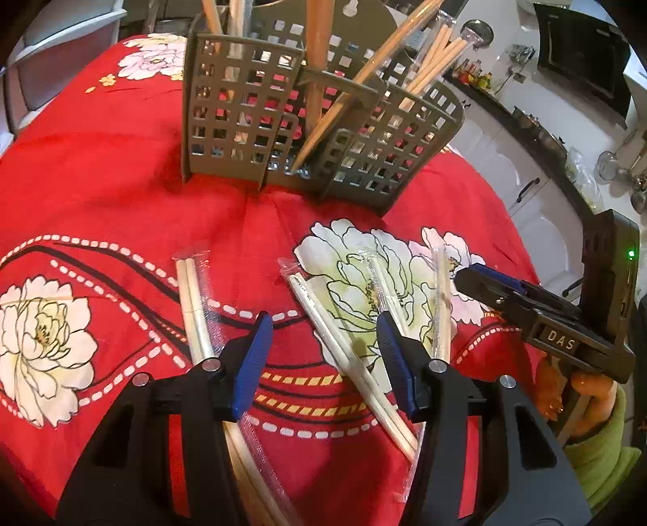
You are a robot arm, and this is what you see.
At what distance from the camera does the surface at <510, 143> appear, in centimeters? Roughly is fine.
Roughly 72 centimeters.
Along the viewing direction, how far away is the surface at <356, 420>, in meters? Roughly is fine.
0.11 meters, roughly.
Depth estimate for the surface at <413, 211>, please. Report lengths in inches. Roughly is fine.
Somewhere near 9 inches.
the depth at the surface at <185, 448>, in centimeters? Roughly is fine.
It's 4 centimeters away.
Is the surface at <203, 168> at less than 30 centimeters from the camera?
yes
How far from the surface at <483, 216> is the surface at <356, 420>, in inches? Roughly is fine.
12 inches or so.
